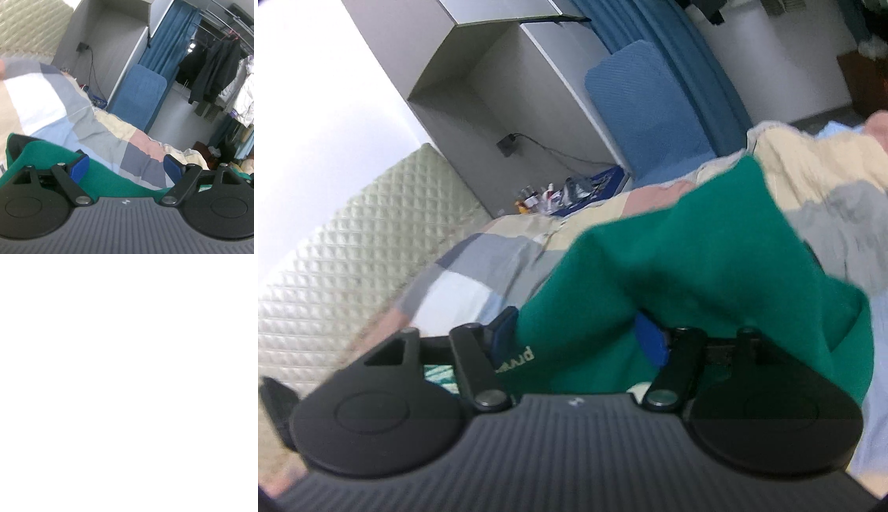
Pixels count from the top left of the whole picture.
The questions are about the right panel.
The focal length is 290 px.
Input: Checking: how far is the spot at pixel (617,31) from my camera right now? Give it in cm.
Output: 151.3 centimetres.
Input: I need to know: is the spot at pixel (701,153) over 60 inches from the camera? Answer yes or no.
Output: No.
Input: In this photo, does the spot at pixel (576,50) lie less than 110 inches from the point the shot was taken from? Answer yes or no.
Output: Yes.
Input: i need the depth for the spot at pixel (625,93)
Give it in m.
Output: 1.095 metres.
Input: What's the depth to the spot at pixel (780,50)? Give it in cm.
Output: 120.0 centimetres.
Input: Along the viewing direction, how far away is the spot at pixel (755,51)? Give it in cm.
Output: 129.1 centimetres.
